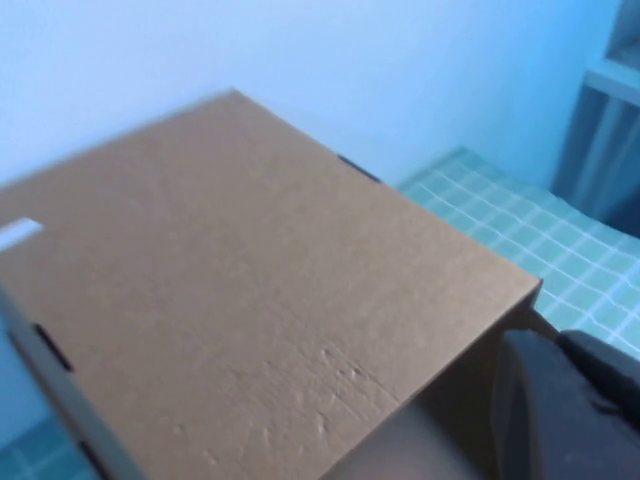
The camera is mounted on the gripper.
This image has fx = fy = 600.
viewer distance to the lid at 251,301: 39.6 centimetres
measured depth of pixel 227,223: 45.0 centimetres
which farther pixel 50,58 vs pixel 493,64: Pixel 493,64
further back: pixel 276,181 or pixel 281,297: Pixel 276,181
